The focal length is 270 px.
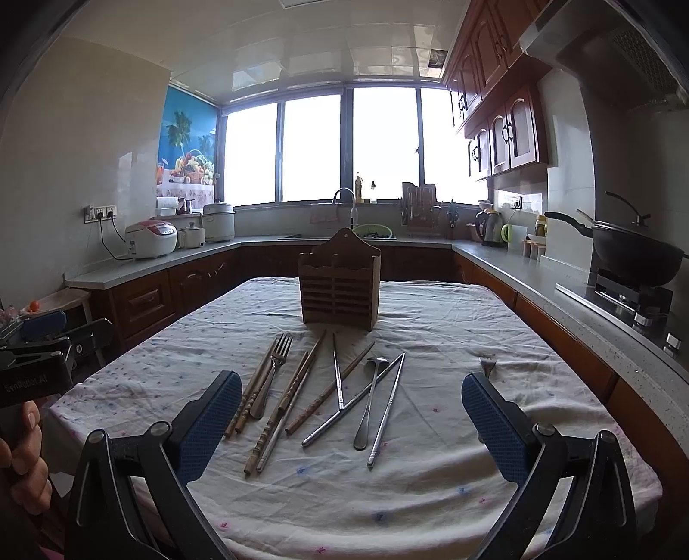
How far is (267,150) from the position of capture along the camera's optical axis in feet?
6.76

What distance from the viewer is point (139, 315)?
85.3 centimetres

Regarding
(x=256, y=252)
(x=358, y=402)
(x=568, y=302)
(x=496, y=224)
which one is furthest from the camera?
(x=256, y=252)

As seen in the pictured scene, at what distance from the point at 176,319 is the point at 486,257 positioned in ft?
4.74

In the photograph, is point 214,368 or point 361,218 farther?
point 361,218

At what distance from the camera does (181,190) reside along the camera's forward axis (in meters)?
1.68

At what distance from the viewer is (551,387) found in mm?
255

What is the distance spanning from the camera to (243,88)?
1.71 metres

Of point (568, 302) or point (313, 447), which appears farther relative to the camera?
point (568, 302)

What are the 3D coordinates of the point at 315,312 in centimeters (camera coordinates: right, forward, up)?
(-6.0, 47.6, -3.1)

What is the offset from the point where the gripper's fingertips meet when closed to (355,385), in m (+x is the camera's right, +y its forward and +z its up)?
(0.006, 0.172, -0.070)

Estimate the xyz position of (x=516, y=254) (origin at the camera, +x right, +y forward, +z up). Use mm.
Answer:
(823, 1114, 201)

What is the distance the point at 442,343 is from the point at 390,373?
12.0cm

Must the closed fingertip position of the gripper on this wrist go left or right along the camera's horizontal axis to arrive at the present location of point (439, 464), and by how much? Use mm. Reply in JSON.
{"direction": "right", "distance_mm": 75}

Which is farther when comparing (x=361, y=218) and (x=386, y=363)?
(x=361, y=218)

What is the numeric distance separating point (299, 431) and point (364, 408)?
0.07 metres

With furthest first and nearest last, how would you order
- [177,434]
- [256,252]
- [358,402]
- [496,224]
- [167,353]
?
[256,252] > [496,224] > [167,353] > [358,402] > [177,434]

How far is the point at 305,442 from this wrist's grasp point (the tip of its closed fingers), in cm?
13.0

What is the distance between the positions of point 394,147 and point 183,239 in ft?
5.64

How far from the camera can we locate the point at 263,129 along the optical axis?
2.00 meters

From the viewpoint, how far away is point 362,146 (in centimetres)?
194.7

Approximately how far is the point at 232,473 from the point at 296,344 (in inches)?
9.65

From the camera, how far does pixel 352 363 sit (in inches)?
13.47

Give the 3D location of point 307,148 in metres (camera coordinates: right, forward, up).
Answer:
(-0.360, 2.022, 1.262)

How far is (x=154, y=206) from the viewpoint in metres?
1.35

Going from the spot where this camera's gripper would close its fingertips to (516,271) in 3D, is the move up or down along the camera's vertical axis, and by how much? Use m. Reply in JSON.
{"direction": "up", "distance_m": 0.111}

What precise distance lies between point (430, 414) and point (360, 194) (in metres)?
1.93
